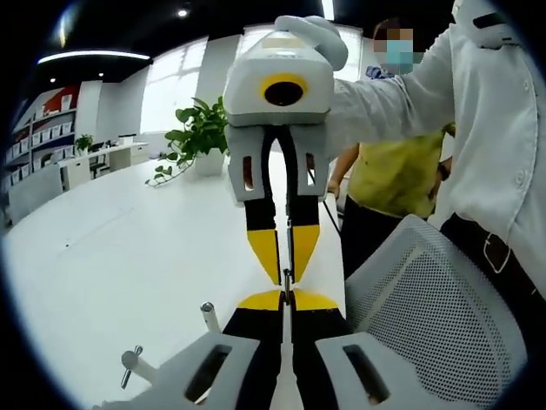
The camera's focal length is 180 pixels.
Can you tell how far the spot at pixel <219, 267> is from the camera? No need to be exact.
About 29 cm from the camera.
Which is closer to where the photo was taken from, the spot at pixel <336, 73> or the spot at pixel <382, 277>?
The closer one is the spot at pixel <382, 277>.
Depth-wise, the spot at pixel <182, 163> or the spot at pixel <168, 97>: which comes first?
The nearer one is the spot at pixel <182, 163>.
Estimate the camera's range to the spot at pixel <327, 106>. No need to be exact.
Depth: 11 cm.
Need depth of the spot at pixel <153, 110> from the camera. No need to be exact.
The camera is 276 cm from the spot at pixel <153, 110>.
